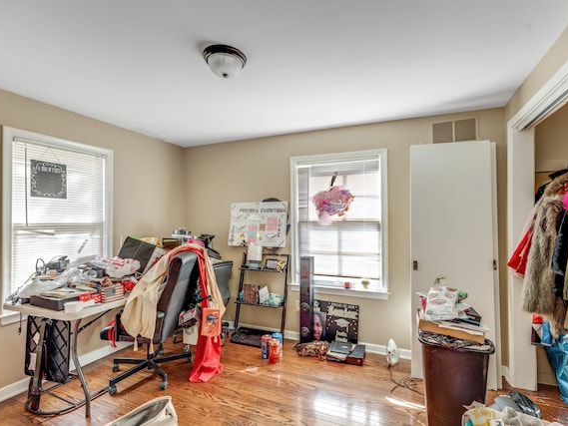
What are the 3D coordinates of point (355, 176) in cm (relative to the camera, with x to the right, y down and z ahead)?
(80, -41, 327)

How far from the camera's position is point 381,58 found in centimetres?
191

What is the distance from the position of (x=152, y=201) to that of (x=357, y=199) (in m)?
2.47

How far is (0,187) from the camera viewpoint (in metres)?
2.39

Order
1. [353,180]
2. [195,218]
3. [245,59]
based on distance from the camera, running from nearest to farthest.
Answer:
[245,59] < [353,180] < [195,218]

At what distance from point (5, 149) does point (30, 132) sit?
250mm

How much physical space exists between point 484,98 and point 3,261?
4182 mm

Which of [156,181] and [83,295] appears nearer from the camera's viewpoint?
[83,295]

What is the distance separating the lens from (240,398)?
2.32m

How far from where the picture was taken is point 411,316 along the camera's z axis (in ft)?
8.96

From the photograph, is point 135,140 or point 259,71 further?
point 135,140

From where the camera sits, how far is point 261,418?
209 centimetres

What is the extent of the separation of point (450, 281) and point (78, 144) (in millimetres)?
3693

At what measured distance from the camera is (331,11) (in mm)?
1483

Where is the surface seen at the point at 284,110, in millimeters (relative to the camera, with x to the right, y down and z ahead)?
(4, -973, 2801)

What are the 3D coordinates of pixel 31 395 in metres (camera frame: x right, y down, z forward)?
(-1.87, 1.35, 2.25)

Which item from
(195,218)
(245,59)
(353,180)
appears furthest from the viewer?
(195,218)

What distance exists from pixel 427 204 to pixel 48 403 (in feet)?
11.4

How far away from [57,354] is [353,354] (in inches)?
99.4

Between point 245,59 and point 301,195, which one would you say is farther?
point 301,195

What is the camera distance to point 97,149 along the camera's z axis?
3.09m

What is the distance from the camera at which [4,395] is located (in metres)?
2.38

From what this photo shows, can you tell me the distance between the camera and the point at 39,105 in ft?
8.65
